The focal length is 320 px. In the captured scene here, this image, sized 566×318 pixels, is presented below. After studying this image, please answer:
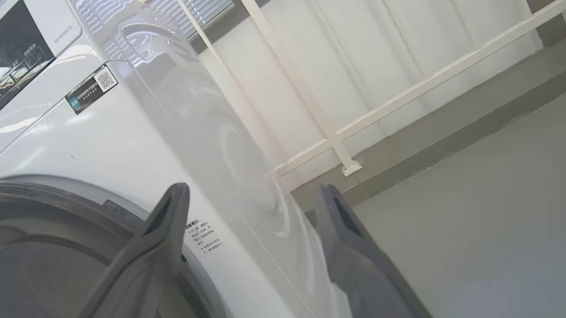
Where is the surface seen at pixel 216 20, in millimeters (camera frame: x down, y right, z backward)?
(-489, -234, -1082)

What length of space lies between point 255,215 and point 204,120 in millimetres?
165

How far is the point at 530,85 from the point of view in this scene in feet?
3.565

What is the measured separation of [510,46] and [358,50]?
577 millimetres

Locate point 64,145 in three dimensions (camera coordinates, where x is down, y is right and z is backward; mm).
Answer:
(-15, -252, -339)

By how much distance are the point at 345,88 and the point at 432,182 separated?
1.397 feet

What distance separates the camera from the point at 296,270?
20.58 inches

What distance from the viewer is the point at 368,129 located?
1.328 meters

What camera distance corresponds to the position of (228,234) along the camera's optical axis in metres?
0.376

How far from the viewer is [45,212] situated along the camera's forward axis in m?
0.326

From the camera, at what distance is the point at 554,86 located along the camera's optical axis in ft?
3.535

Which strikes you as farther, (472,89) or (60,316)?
(472,89)

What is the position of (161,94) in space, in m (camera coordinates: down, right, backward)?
(-0.083, -0.157, -0.394)

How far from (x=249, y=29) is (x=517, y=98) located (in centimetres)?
89.3

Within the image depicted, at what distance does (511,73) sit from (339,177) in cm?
72.1

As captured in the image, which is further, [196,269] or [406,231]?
[406,231]

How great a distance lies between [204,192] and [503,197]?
805mm

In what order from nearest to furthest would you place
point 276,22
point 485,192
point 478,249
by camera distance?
point 478,249, point 485,192, point 276,22

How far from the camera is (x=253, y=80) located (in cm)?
116.2

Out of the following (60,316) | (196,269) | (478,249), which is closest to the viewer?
(196,269)

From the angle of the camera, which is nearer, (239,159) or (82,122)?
(82,122)

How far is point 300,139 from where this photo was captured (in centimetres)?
123.9

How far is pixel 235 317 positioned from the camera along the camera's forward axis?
414 mm
